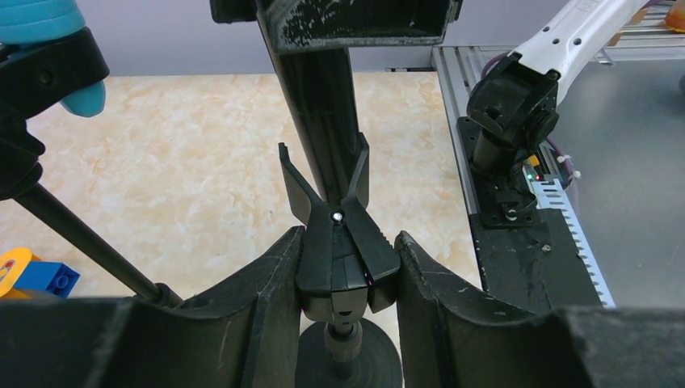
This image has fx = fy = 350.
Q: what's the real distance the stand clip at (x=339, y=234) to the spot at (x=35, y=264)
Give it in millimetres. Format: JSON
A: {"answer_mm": 427}
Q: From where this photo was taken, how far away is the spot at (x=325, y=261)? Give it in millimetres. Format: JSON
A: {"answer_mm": 123}
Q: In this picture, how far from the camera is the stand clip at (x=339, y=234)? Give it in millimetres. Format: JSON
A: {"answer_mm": 134}
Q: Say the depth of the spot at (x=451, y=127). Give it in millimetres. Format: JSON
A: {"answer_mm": 539}
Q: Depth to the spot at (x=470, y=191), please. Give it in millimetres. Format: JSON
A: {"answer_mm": 460}
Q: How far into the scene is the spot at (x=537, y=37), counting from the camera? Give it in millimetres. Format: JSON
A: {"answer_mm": 374}
